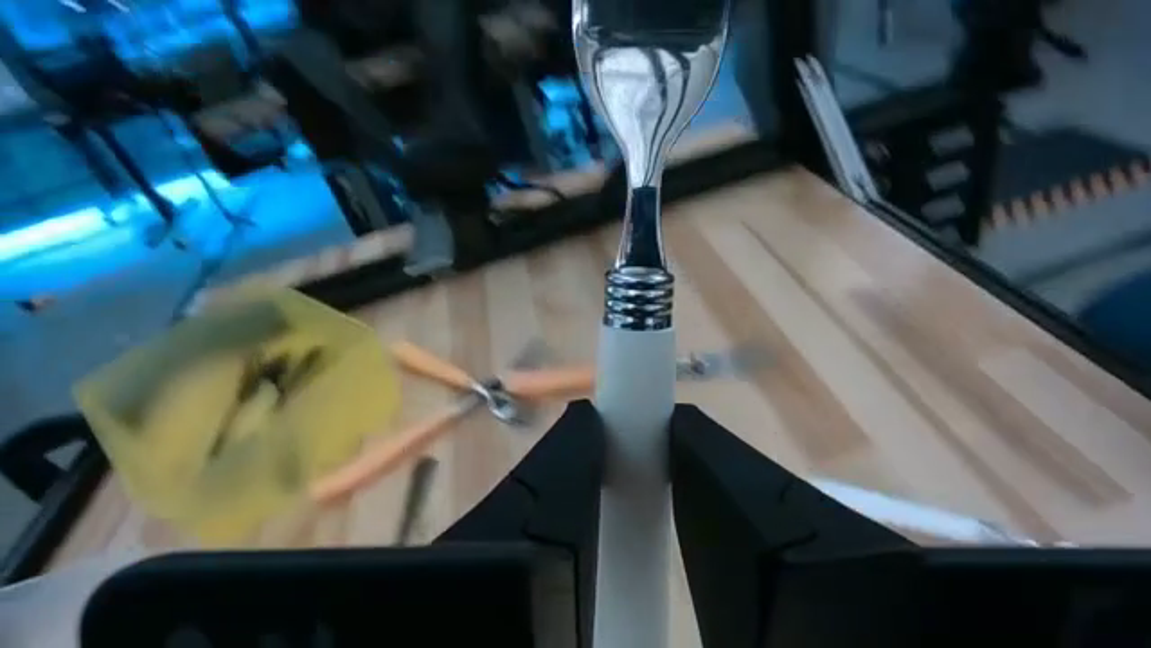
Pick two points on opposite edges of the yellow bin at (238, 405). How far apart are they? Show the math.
Actual size ≈ 20.3 cm
Edge pixels: (124, 482), (375, 334)
Size in the image = sqrt((375 - 124)^2 + (482 - 334)^2) = 291 px
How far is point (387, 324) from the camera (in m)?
0.585
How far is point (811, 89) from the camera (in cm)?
57.1
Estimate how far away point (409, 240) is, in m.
0.711
